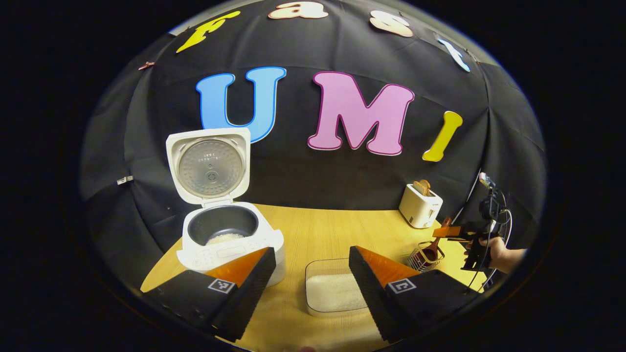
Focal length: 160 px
**Question:** For this image, determine the depth of the wooden table seen at (x=318, y=230).
A: 406.1 cm B: 111.6 cm C: 212.9 cm D: 58.5 cm
**Answer:** D: 58.5 cm

**Question:** Say the depth of the white rice cooker seen at (x=230, y=242).
A: 4.1 cm B: 13.5 cm C: 24.5 cm D: 7.4 cm
**Answer:** C: 24.5 cm

**Question:** Can you tell how far pixel (x=280, y=245) is from the camera?
A: 57.8 cm B: 26.7 cm C: 39.3 cm
**Answer:** B: 26.7 cm

**Question:** How far does the camera sit from the chopstick holder seen at (x=417, y=261)?
A: 32.5 cm B: 18.7 cm
**Answer:** A: 32.5 cm

**Question:** Distance of pixel (x=238, y=255) from the lens?
A: 46.9 cm B: 22.2 cm C: 32.3 cm
**Answer:** B: 22.2 cm

**Question:** From where this photo was taken, how far away is pixel (x=255, y=114)?
A: 129.7 cm B: 76.1 cm C: 44.6 cm D: 26.2 cm
**Answer:** C: 44.6 cm

**Question:** i need the depth for pixel (x=393, y=164)
A: 23.4 cm B: 36.3 cm C: 56.5 cm
**Answer:** C: 56.5 cm

